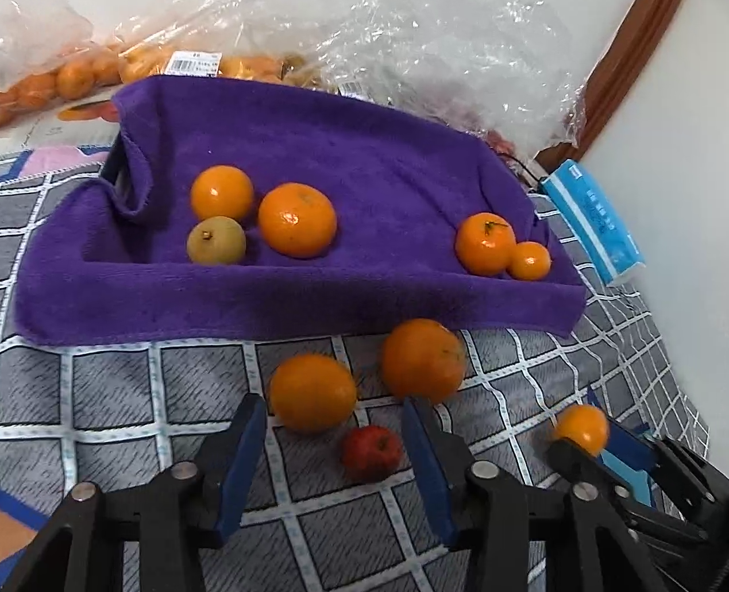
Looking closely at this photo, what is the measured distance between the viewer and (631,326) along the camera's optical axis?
316mm

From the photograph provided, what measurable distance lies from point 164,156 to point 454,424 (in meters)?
0.231

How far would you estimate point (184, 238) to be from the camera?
0.162m

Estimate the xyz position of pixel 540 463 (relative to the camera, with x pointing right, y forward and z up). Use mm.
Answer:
(106, 172, -96)

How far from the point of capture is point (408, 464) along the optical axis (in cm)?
14.5

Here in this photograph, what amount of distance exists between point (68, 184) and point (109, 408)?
14.6cm

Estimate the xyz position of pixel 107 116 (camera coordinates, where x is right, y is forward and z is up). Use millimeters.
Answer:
(-206, 206, 154)

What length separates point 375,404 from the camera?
157mm

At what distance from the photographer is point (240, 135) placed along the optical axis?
9.30 inches

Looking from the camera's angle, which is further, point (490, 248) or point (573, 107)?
point (573, 107)

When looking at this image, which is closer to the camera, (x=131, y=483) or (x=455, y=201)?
(x=131, y=483)

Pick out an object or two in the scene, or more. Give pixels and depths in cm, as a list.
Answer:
- purple towel-lined tray [282, 305]: 14.2 cm
- small red fruit [373, 452]: 12.5 cm

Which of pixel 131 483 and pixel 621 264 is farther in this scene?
pixel 621 264

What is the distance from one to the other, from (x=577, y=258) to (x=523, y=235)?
4.42 inches

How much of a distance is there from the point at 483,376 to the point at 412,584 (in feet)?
0.403

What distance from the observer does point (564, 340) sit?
9.65 inches

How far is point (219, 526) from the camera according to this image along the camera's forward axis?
59 mm

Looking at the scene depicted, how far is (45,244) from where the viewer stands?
97 mm
